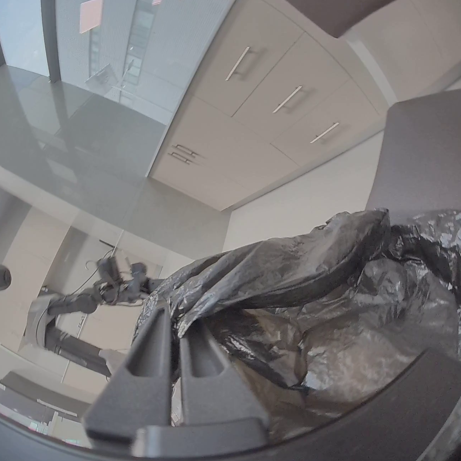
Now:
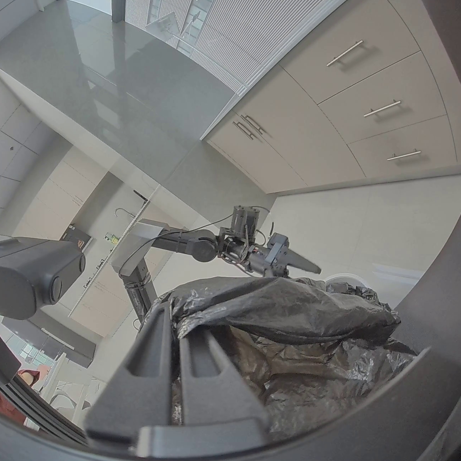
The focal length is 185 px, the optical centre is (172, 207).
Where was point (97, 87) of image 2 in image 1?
[47, 146]
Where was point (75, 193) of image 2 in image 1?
[42, 254]
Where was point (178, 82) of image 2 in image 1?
[117, 129]
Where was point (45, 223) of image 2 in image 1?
[17, 291]
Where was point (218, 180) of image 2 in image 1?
[171, 210]
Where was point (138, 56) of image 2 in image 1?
[78, 111]
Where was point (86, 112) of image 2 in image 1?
[36, 171]
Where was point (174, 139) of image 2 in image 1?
[122, 182]
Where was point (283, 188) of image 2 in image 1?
[233, 201]
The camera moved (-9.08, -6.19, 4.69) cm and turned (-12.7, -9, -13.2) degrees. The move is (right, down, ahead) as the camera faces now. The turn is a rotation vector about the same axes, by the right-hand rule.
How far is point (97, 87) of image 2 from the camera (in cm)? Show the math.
In image 1: (47, 146)
Lens distortion: too large to triangulate
Depth by eye ≈ 109.8 cm
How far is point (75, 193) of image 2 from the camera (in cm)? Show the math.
In image 1: (42, 254)
Lens distortion: too large to triangulate
Depth by eye ≈ 259.9 cm
